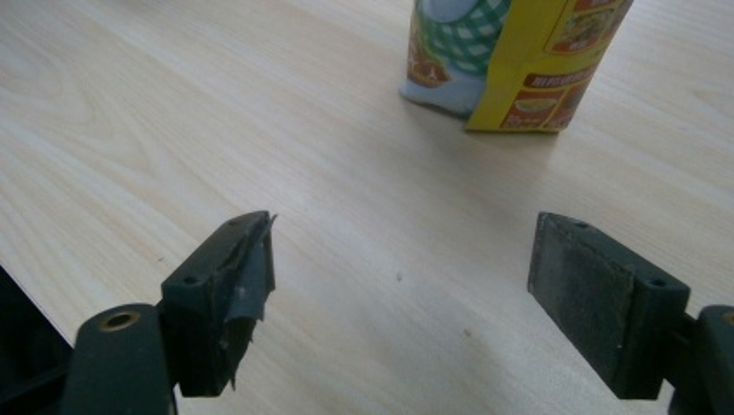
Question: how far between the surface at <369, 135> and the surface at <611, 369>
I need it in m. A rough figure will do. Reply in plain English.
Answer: It comes to 0.13 meters.

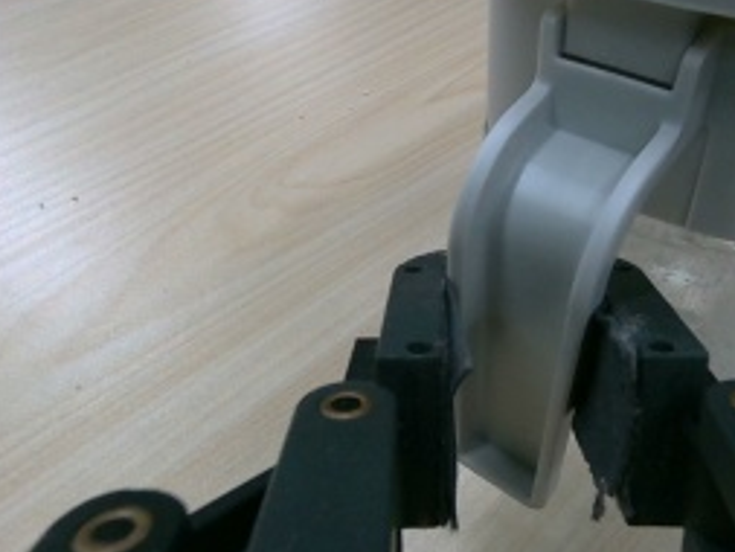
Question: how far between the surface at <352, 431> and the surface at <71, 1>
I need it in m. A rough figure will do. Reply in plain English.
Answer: It comes to 0.37 meters.

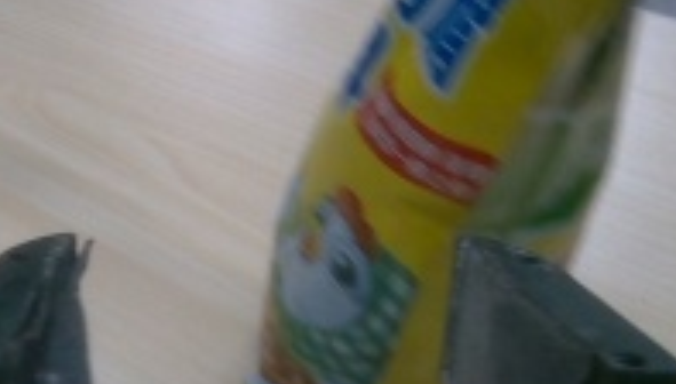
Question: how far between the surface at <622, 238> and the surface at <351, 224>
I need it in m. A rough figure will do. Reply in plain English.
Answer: It comes to 0.20 meters.

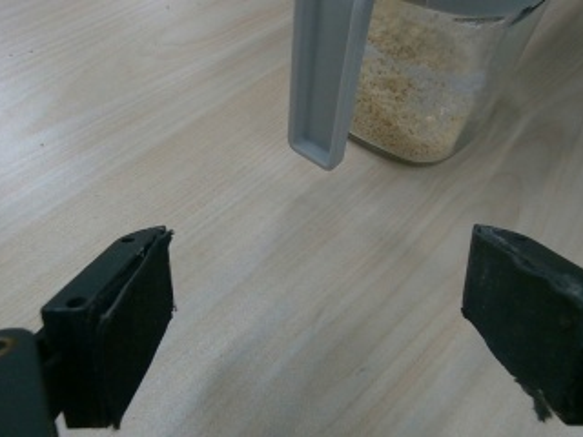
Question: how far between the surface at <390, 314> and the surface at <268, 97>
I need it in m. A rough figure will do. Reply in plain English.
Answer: It comes to 0.12 meters.

